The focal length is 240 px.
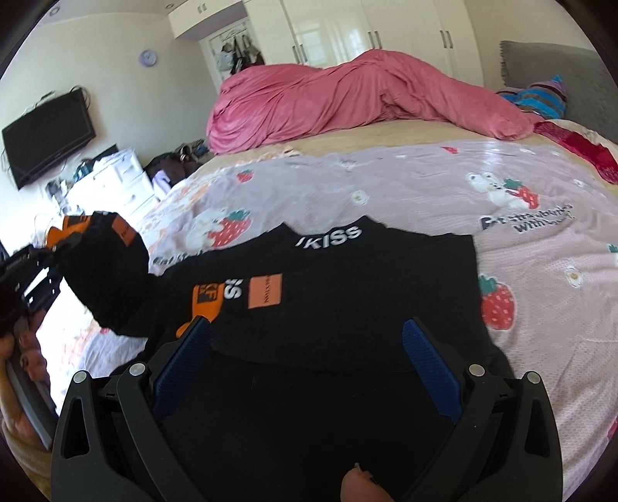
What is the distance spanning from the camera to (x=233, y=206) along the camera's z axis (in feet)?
1.716

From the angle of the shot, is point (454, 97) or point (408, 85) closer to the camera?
point (454, 97)

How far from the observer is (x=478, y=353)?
149 millimetres

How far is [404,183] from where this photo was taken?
41.2cm

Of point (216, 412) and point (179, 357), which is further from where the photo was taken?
point (216, 412)

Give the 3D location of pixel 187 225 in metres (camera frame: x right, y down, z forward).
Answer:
(-0.273, -0.064, 0.492)

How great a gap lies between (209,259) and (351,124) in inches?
37.26

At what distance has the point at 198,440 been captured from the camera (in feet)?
0.460

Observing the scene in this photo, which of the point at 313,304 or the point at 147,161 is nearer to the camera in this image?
the point at 313,304

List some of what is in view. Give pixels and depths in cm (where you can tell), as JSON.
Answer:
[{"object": "lilac strawberry-print cover", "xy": [425, 185], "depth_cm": 38.9}, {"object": "grey headboard", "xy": [560, 66]}, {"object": "white dresser", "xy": [112, 182], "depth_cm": 112.7}, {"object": "bunched pink duvet", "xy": [348, 100], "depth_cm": 91.6}]

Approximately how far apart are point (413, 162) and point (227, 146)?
3.497ft

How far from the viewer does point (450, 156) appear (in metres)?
0.464

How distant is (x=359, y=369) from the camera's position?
7.05 inches

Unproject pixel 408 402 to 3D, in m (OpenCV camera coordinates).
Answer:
(0.077, 0.113, 0.143)

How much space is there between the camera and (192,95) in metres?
2.203

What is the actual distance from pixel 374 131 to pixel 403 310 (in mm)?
865

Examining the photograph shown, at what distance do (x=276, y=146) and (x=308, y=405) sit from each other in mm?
1059

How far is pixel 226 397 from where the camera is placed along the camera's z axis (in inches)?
6.90
